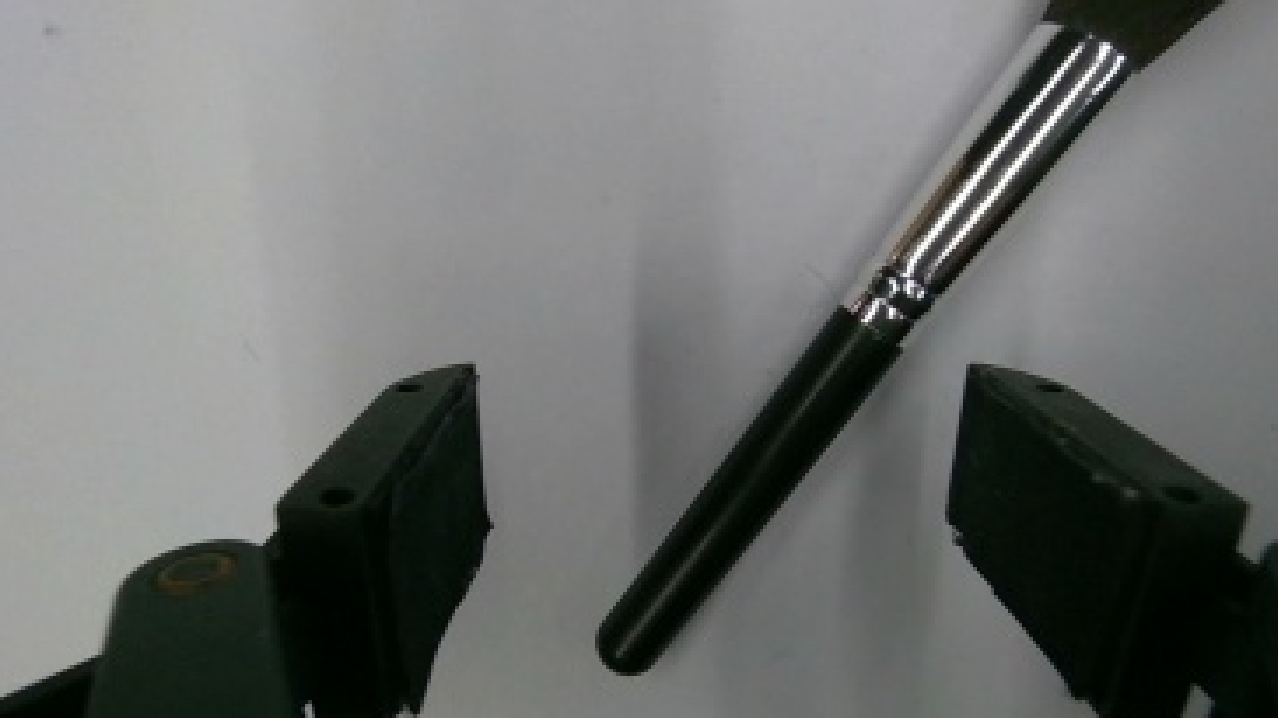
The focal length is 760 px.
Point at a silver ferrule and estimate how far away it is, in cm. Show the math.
Location: (1069, 71)
Opposite edges: (950, 151), (1014, 206)
Size in the image = √((1014 − 950)² + (206 − 151)²) = 84 px
Physical size ≈ 1.2 cm
Depth = focal length × physical size ÷ size in the image = 760 × 1.2 ÷ 84 = 10.9 cm
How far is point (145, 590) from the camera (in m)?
0.07
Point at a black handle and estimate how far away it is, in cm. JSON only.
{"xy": [845, 359], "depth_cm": 11.3}
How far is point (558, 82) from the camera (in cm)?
11.8
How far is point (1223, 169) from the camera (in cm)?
10.5
